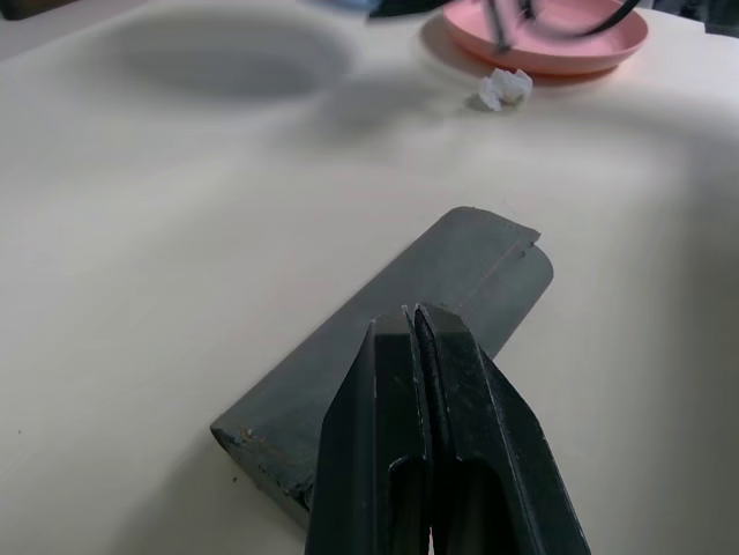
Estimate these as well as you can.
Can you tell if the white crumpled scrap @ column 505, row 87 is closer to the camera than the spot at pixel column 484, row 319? No.
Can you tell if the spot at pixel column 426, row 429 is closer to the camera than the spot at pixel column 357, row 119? Yes.
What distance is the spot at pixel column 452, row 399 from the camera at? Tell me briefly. It's about 6.4 cm away.
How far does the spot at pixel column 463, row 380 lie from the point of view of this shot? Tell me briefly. It's 6.7 cm away.
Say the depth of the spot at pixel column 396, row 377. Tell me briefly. 6.7 cm from the camera.
